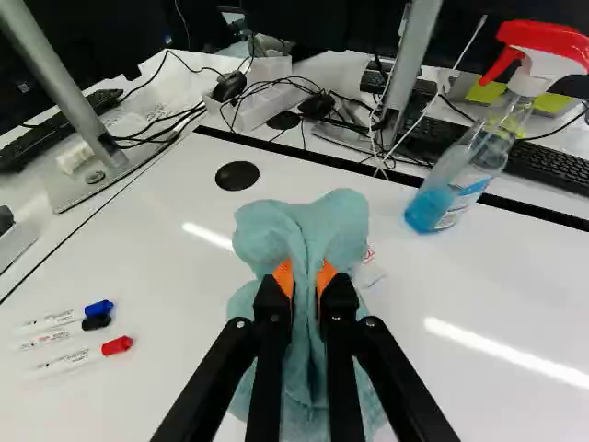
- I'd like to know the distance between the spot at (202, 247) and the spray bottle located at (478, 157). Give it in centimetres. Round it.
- 41 cm
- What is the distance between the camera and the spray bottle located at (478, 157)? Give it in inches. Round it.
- 10 in
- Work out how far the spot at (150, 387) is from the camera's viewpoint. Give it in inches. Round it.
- 10 in
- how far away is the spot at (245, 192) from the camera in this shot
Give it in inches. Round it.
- 17 in
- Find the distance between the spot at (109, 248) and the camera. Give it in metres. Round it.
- 0.35 m
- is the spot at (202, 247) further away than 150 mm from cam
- Yes
